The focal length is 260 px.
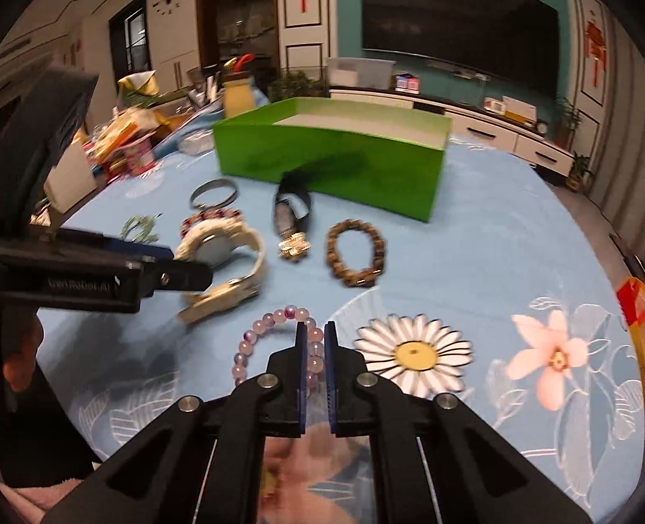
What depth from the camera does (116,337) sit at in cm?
14.0

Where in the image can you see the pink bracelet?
(275, 316)

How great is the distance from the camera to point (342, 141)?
8.69 inches

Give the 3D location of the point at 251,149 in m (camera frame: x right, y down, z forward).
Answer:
(-0.082, -0.131, 0.273)

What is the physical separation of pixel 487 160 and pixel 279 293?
1.515ft

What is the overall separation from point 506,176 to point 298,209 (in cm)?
36.3

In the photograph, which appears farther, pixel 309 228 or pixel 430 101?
pixel 430 101

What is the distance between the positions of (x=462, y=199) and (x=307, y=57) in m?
2.179

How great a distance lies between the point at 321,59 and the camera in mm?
1665

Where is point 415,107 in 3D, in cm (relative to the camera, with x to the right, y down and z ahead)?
(68.8, -113.0, 156.8)

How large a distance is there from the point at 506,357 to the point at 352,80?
1966mm

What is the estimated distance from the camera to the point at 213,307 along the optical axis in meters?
0.153

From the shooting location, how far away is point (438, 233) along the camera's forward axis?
0.223m

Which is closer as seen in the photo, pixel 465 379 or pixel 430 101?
pixel 465 379

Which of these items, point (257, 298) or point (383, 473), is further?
point (257, 298)

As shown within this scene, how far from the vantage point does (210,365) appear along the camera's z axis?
0.134 metres

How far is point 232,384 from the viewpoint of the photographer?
126 millimetres

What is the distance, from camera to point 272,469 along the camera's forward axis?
93mm
